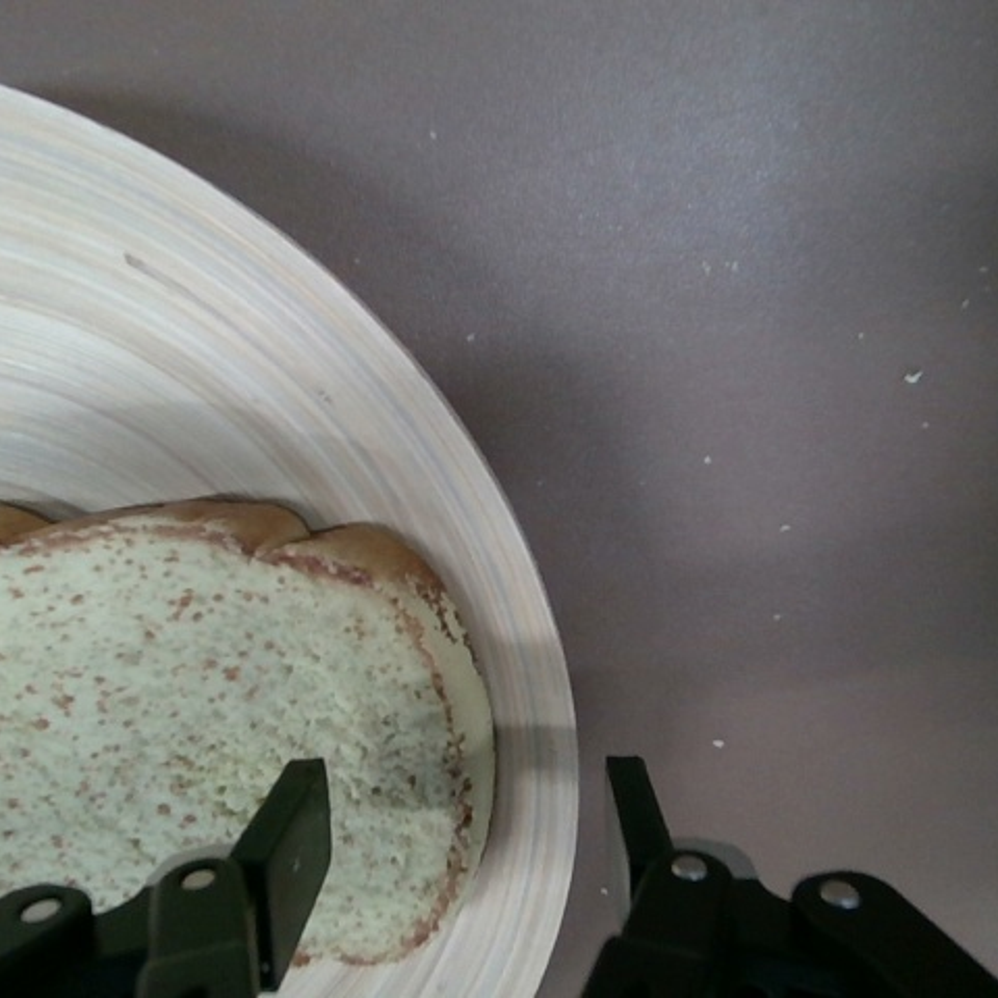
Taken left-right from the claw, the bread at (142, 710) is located 0.073m to the left.
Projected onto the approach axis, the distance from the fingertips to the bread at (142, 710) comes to 0.016m.
